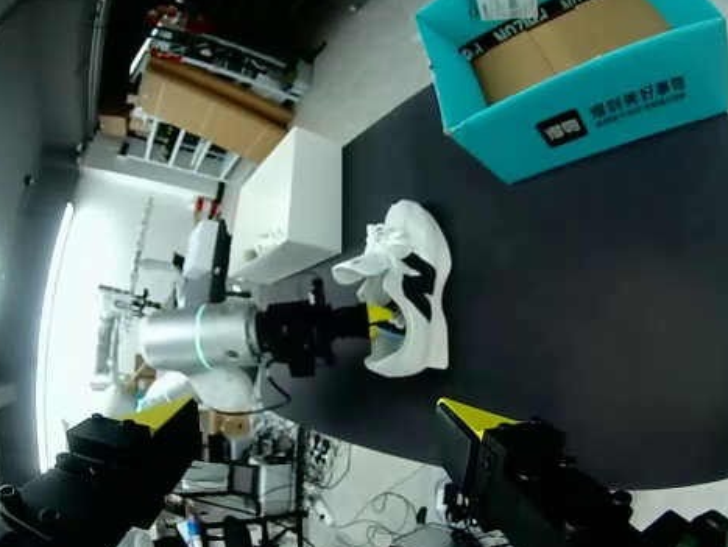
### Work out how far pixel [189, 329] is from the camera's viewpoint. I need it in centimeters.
42.1 centimeters

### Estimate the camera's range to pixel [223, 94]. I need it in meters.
2.931 meters

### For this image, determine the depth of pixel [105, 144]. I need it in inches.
147.7 inches

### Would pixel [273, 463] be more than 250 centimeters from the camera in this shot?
nope

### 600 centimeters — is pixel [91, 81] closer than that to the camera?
yep

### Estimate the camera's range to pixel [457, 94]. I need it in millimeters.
399 millimeters

